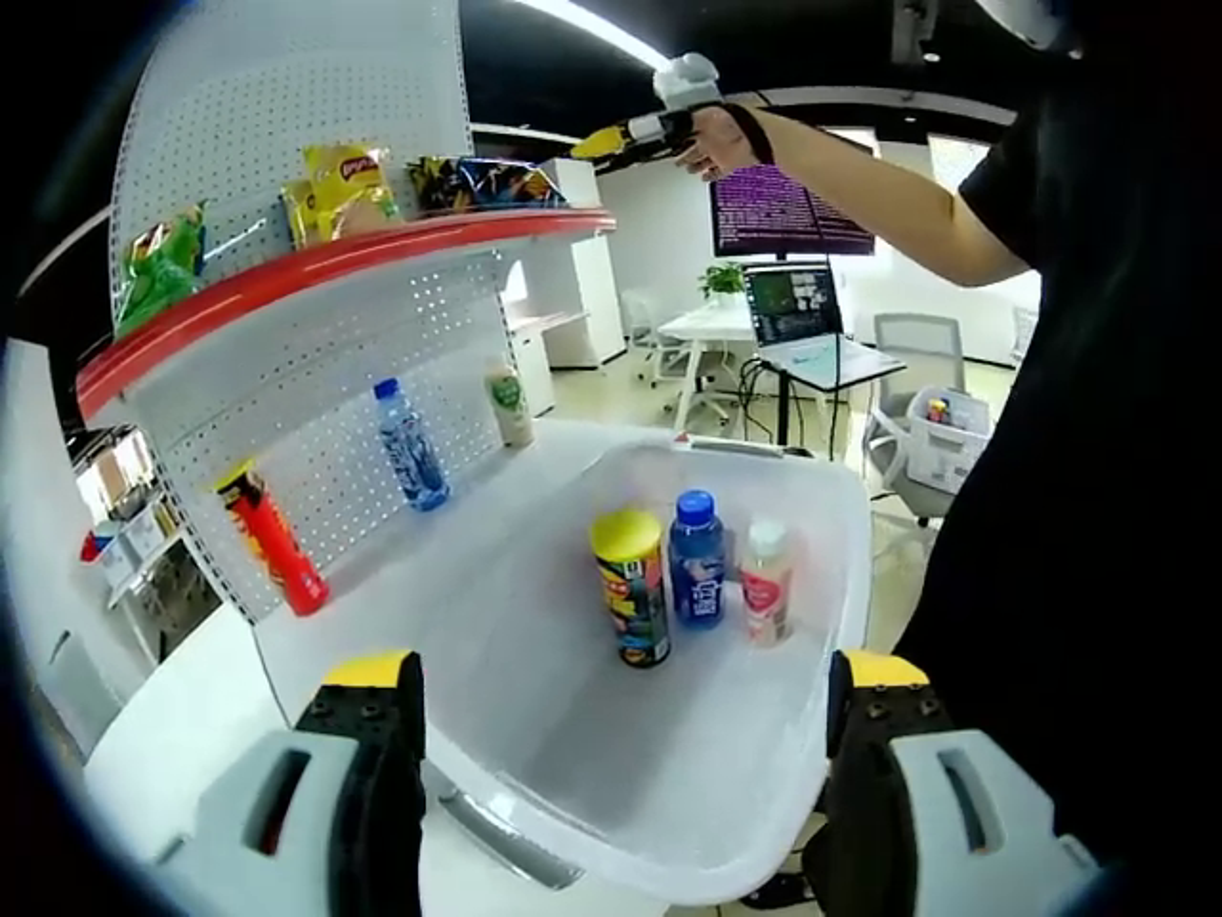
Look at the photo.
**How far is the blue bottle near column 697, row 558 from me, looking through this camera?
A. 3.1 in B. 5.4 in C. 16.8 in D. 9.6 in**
C

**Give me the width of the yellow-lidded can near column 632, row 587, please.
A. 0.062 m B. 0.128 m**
A

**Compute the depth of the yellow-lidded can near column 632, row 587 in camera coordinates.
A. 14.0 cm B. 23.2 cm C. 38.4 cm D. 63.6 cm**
C

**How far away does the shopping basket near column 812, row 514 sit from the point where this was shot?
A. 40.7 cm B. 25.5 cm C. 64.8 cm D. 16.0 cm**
A

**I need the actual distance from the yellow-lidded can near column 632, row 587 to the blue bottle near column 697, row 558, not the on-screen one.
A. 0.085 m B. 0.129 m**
A

